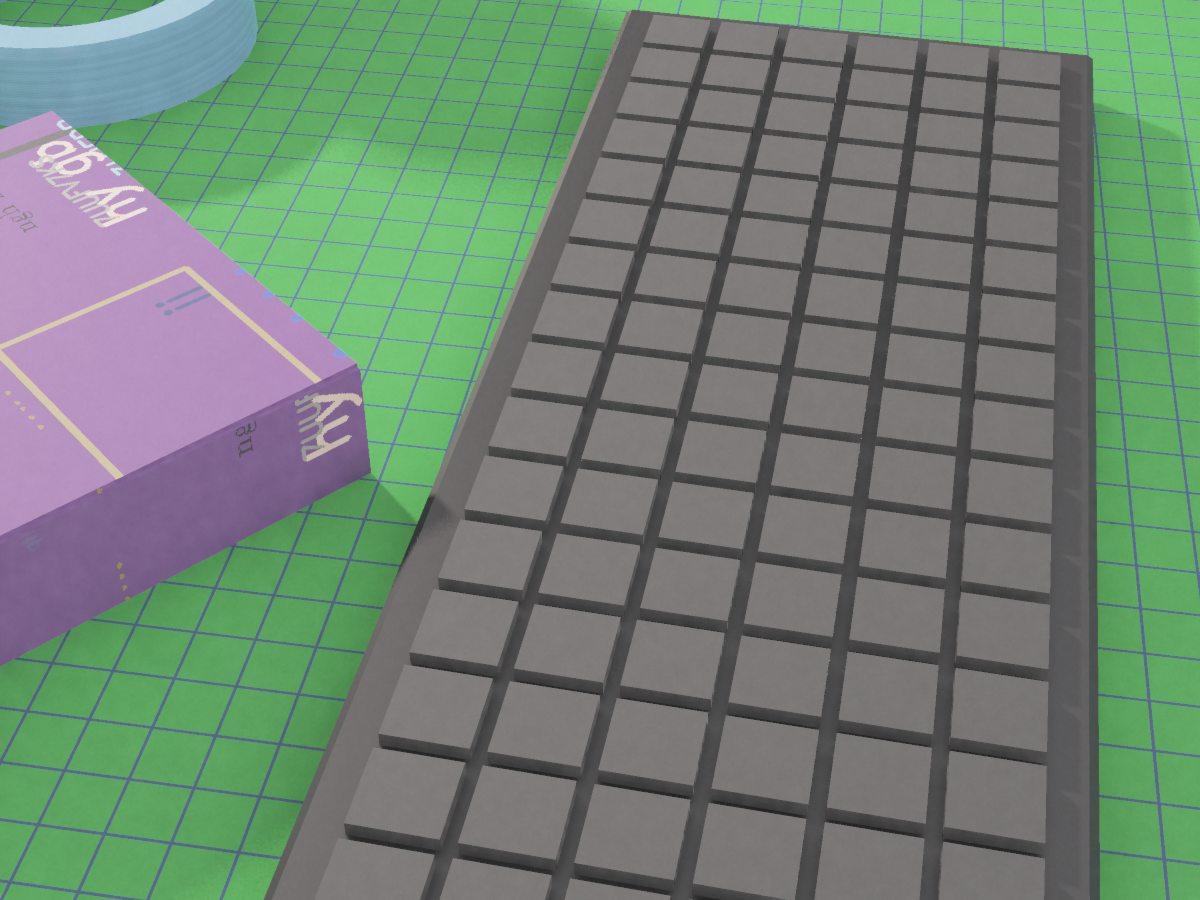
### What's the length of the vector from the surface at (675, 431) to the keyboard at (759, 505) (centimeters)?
about 2.7 cm

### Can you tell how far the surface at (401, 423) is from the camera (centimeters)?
about 39.1 cm

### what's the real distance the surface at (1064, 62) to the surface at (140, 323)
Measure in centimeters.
about 26.1 cm

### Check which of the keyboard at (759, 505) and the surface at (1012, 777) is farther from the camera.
the keyboard at (759, 505)

